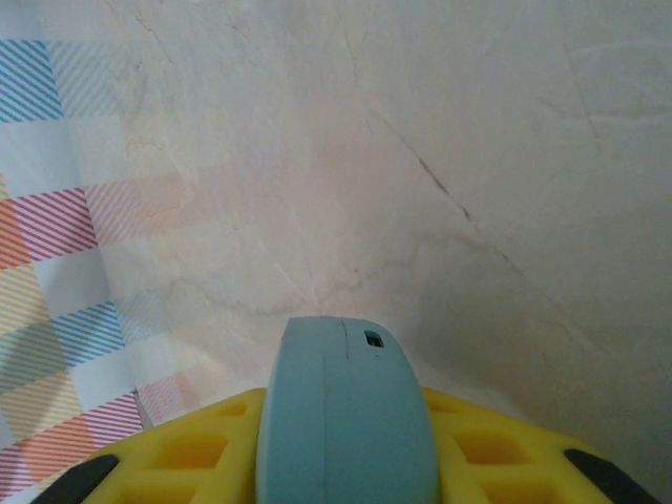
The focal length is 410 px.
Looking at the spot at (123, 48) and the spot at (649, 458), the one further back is the spot at (123, 48).
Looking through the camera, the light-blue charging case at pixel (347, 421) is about 6.4 cm away.
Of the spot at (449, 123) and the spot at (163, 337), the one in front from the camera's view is the spot at (449, 123).
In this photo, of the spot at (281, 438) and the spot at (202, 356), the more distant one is the spot at (202, 356).
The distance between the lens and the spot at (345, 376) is 7.2 cm.
